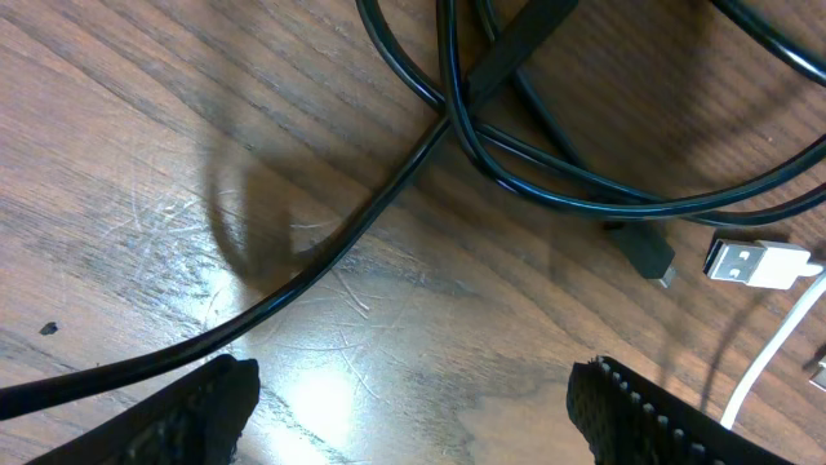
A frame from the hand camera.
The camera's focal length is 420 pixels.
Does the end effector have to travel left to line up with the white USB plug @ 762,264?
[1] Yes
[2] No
2
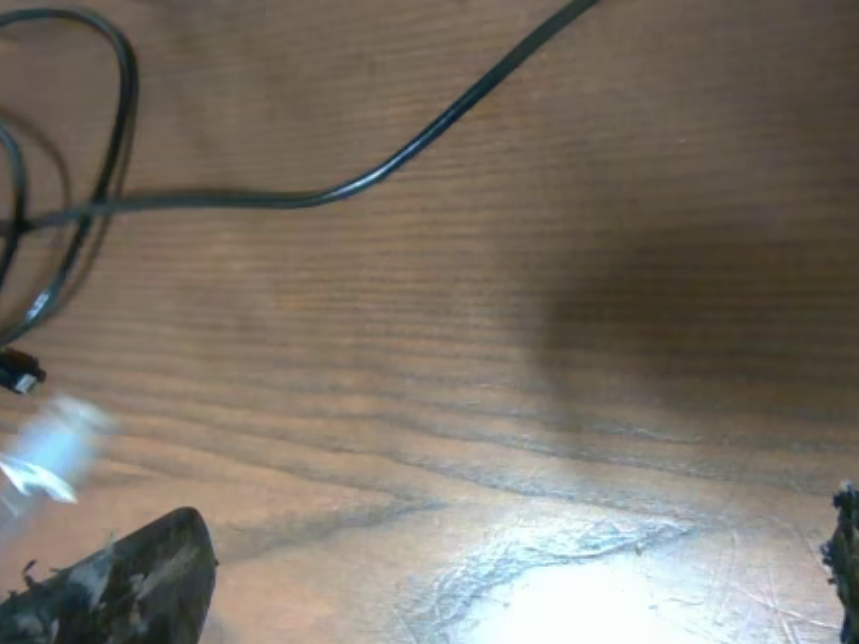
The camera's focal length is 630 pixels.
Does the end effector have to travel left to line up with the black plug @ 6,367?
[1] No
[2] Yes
2
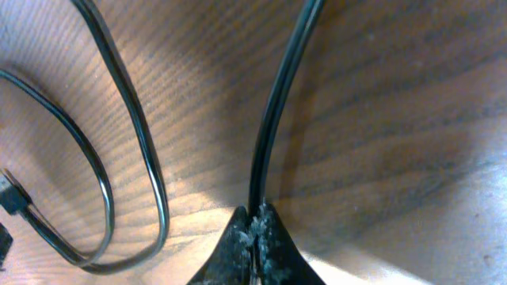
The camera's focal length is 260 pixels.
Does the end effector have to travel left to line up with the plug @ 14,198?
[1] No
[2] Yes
2
